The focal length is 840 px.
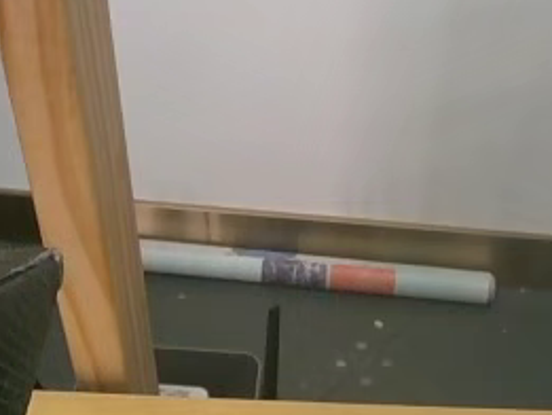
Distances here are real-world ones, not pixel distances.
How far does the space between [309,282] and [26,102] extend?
0.968 meters

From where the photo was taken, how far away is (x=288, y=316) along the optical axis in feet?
4.025

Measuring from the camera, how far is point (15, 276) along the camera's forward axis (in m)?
0.087

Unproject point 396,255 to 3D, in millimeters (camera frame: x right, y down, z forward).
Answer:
(174, 71, 1221)

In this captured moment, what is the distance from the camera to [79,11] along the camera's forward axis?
0.291m

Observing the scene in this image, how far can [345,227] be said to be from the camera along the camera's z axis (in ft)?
3.938

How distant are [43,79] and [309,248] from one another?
0.960 m

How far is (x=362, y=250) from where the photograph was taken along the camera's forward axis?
122.3 cm

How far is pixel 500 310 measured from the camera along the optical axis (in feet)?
3.901

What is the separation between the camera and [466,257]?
1.208 metres

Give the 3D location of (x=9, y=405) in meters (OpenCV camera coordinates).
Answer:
(-0.027, 0.020, 0.083)

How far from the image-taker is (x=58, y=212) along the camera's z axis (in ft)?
1.068

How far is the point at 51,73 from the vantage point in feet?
0.938

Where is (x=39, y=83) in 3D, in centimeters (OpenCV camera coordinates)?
(-8.1, -4.2, 28.9)
